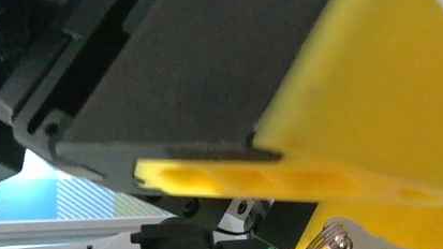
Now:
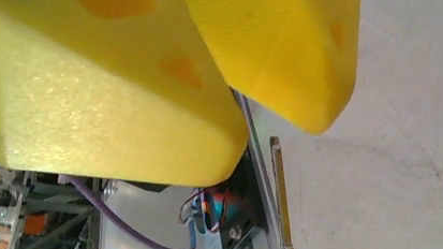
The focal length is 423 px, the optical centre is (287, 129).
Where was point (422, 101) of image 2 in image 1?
hidden
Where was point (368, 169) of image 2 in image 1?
out of view
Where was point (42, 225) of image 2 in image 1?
out of view
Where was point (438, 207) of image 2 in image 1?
out of view
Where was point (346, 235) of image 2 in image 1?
out of view
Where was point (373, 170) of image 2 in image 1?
out of view
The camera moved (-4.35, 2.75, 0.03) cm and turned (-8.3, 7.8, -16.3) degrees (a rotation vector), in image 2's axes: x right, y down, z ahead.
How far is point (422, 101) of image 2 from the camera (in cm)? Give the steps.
Match in image 1: hidden, so can't triangulate
Depth ~ 27.2 cm
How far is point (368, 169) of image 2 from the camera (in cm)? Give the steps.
Match in image 1: out of view, so can't triangulate
Depth ~ 29.8 cm
